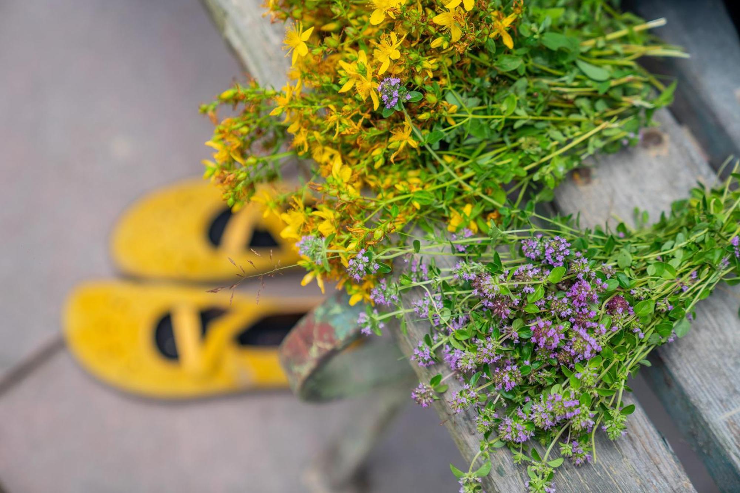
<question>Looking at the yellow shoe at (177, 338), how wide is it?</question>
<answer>Somewhere near 9.7 centimetres.</answer>
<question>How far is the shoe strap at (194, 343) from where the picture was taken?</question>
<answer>It's 64.7 centimetres away.</answer>
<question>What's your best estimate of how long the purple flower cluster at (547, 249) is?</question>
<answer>Looks like 2.2 centimetres.</answer>
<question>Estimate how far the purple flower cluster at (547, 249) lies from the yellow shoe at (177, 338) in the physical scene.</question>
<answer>Approximately 40.9 centimetres.</answer>
